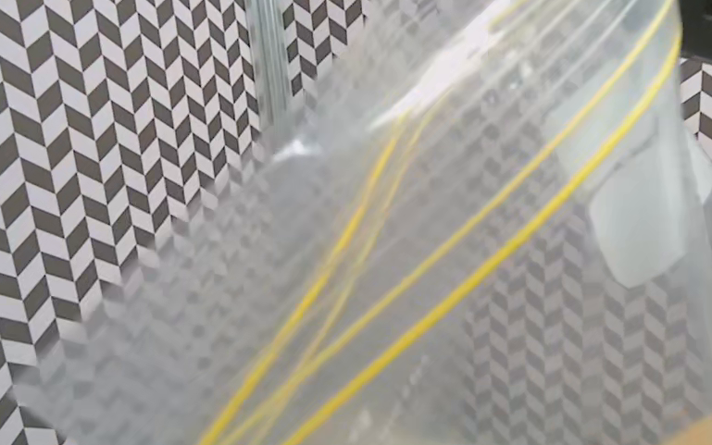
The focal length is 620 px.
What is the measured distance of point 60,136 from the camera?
56.4cm

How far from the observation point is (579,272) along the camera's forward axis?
10.1 cm

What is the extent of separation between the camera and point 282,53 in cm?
77.4

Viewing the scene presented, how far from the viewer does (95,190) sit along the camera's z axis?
1.968 feet

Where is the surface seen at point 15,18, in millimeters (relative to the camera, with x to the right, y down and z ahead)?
(-262, -149, 523)

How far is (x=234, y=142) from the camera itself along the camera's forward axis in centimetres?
75.5

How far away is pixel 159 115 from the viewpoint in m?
0.656

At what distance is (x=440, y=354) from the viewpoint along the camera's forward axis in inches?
3.57

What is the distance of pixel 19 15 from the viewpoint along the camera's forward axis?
0.527m

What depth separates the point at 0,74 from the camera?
517mm
